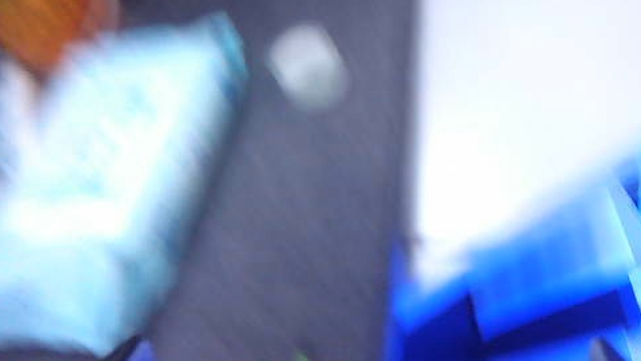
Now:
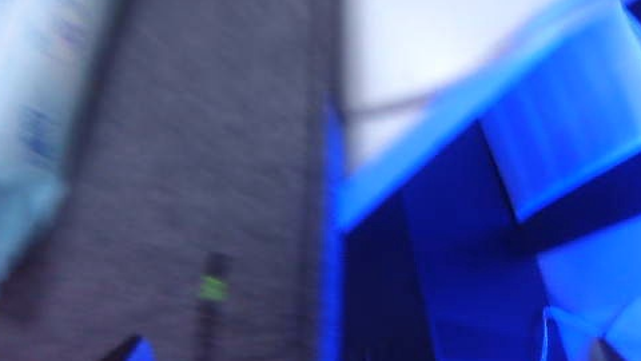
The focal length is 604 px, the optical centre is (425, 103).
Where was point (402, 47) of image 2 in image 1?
[448, 201]
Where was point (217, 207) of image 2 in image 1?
[306, 305]
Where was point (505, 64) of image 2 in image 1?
[522, 229]
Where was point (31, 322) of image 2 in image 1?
out of view
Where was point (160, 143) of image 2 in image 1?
[260, 246]
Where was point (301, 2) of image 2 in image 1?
[379, 156]
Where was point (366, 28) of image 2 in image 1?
[421, 181]
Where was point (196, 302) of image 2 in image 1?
out of view
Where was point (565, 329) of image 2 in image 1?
out of view
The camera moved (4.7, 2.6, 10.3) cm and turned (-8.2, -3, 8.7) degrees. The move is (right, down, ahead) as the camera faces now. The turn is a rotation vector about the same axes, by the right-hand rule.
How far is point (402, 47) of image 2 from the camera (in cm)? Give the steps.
In image 1: (448, 201)
Lens distortion: small
With the camera's turn undone = (448, 201) rotated by (8.2, 3, -8.7) degrees = (487, 107)
Shift in x = 487 - 402 = 85 px
Pixels from centre = 487 - 425 = 62 px
Depth = (focal length * move right - pixels from centre * move ahead) / shift = (604 * 4.7 - 62 * 10.3) / 85 = (2838.8 - 638.6) / 85 = 2200.2 / 85 = 25.9 cm
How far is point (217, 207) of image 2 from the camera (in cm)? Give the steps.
In image 1: (306, 305)
Lens distortion: small
With the camera's turn undone = (306, 305) rotated by (8.2, 3, -8.7) degrees = (366, 224)
Shift in x = 366 - 217 = 149 px
Pixels from centre = 366 - 425 = -59 px
Depth = (focal length * move right - pixels from centre * move ahead) / shift = (604 * 4.7 - (-59) * 10.3) / 149 = (2838.8 - (-607.7)) / 149 = 3446.5 / 149 = 23.1 cm
